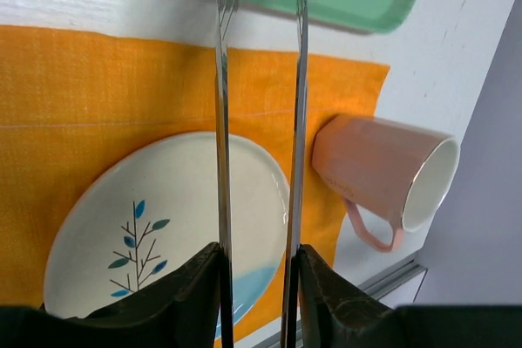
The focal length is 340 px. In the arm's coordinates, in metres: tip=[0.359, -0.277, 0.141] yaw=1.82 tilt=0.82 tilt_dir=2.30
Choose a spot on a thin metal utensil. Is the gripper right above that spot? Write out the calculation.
Thin metal utensil: at (291, 279)
Where the gripper would land: (146, 174)
Gap right in the picture ≈ -0.001 m
Gap up in the picture ≈ -0.002 m
Picture right, in the arm's axes = (cos(yaw), sin(yaw)) = (cos(1.82), sin(1.82)) = (-0.247, 0.969)
Picture up, in the arm's axes = (-sin(yaw), cos(yaw)) = (-0.969, -0.247)
Move = gap right * picture right + gap up * picture up = -0.001 * (-0.247, 0.969) + (-0.002) * (-0.969, -0.247) = (0.002, 0.000) m
Goal = tip + move = (0.359, -0.277) + (0.002, 0.000) = (0.361, -0.277) m
Distance to move = sqrt(0.002^2 + 0.000^2) = 0.002 m
Lined up (within 0.02 m)? 0.002 < 0.02, so yes
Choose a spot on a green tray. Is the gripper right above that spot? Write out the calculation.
Green tray: at (362, 15)
Where the gripper would land: (146, 174)
Gap right in the picture ≈ 0.215 m
Gap up in the picture ≈ 0.086 m
Picture right, in the arm's axes = (cos(yaw), sin(yaw)) = (cos(1.82), sin(1.82)) = (-0.247, 0.969)
Picture up, in the arm's axes = (-sin(yaw), cos(yaw)) = (-0.969, -0.247)
Move = gap right * picture right + gap up * picture up = 0.215 * (-0.247, 0.969) + 0.086 * (-0.969, -0.247) = (-0.136, 0.187) m
Goal = tip + move = (0.359, -0.277) + (-0.136, 0.187) = (0.223, -0.090) m
Distance to move = sqrt((-0.136)^2 + 0.187^2) = 0.231 m
Lined up (within 0.02 m)? 0.231 >= 0.02, so no
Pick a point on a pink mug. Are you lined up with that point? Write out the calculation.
Pink mug: at (394, 169)
Where the gripper would land: (146, 174)
Gap right in the picture ≈ 0.155 m
Gap up in the picture ≈ -0.016 m
Picture right, in the arm's axes = (cos(yaw), sin(yaw)) = (cos(1.82), sin(1.82)) = (-0.247, 0.969)
Picture up, in the arm's axes = (-sin(yaw), cos(yaw)) = (-0.969, -0.247)
Move = gap right * picture right + gap up * picture up = 0.155 * (-0.247, 0.969) + (-0.016) * (-0.969, -0.247) = (-0.023, 0.154) m
Goal = tip + move = (0.359, -0.277) + (-0.023, 0.154) = (0.336, -0.123) m
Distance to move = sqrt((-0.023)^2 + 0.154^2) = 0.156 m
Lined up (within 0.02 m)? 0.156 >= 0.02, so no
